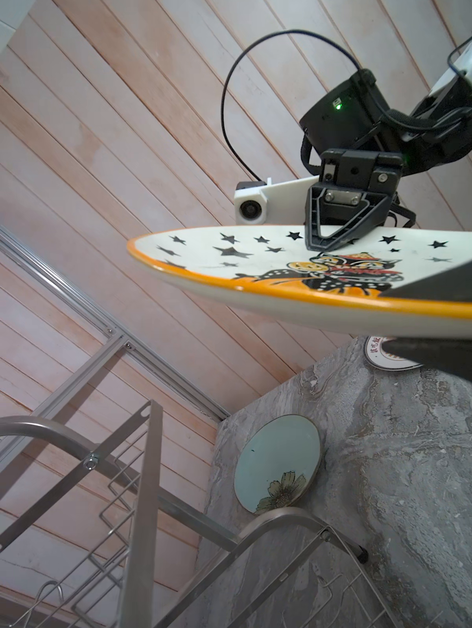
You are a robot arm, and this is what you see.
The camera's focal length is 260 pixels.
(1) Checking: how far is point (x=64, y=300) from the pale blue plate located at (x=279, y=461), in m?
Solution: roughly 0.597 m
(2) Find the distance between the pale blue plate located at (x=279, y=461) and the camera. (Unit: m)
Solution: roughly 0.509 m
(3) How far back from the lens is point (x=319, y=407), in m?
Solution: roughly 0.553 m
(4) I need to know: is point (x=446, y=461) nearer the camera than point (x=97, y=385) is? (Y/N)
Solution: Y
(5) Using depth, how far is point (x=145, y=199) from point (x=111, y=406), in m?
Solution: roughly 0.478 m
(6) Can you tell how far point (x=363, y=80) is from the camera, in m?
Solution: roughly 0.257 m
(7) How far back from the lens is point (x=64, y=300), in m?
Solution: roughly 0.665 m
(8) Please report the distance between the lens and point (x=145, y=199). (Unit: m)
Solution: roughly 0.620 m
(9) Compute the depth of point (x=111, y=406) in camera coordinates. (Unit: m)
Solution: roughly 0.593 m
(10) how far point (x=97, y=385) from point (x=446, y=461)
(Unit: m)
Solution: roughly 0.612 m
